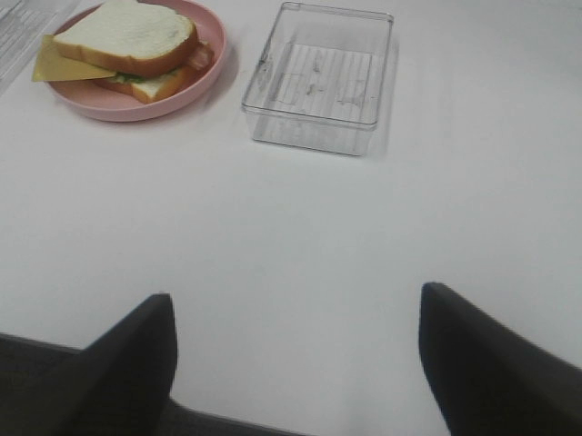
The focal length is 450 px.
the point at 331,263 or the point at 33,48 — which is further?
the point at 33,48

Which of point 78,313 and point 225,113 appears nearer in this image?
point 78,313

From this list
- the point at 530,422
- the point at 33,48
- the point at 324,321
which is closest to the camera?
the point at 530,422

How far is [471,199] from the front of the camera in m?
0.431

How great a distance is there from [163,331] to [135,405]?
0.019 metres

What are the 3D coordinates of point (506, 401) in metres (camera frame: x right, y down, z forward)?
(0.037, 0.034, 0.078)

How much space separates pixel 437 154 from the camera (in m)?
0.465

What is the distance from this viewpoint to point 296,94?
516 mm

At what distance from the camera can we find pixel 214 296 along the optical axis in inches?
14.64

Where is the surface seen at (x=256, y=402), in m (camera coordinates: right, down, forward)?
(-0.024, 0.143, 0.324)

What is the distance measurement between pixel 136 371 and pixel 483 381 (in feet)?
0.222

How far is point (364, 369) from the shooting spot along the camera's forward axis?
0.338 m

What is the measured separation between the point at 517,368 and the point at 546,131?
1.577 ft

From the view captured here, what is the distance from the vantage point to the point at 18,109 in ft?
1.634

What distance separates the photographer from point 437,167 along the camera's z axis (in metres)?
0.454

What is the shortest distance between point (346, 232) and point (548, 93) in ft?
1.008

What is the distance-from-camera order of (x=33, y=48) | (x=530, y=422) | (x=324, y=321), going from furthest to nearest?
(x=33, y=48) > (x=324, y=321) > (x=530, y=422)

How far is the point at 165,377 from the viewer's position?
10.9 cm

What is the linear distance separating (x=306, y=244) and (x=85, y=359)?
1.051 feet

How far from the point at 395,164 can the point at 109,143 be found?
29.3 centimetres

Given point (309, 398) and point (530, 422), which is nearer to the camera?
point (530, 422)

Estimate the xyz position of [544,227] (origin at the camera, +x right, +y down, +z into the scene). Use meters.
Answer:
(0.228, 0.024, 0.414)

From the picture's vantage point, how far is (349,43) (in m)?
0.557
